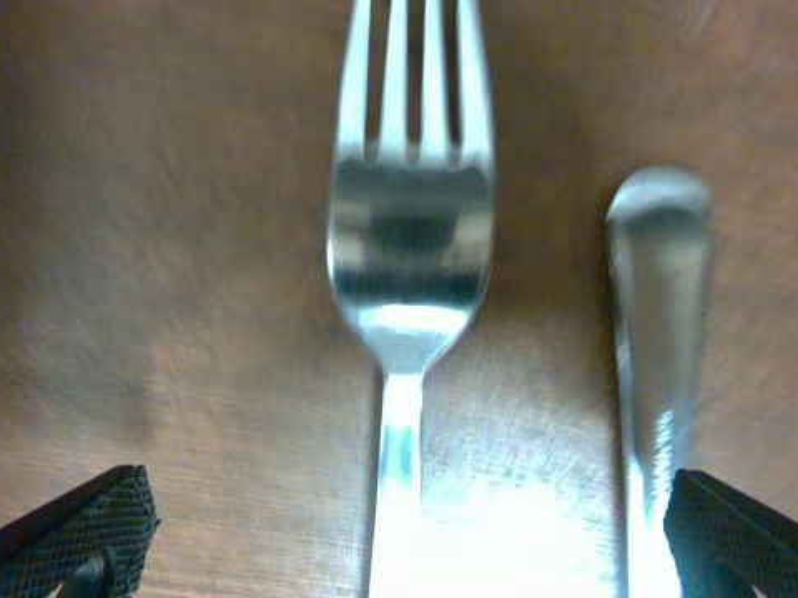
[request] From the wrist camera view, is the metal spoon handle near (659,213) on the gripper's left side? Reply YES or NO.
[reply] NO
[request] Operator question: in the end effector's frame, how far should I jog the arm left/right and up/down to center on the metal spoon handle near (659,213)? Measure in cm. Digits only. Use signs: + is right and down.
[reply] 5, -4
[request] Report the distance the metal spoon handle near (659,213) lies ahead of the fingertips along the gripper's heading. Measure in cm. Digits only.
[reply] 3
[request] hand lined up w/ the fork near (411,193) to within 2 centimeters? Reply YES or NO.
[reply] NO
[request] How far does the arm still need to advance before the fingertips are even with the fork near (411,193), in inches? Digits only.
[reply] 1
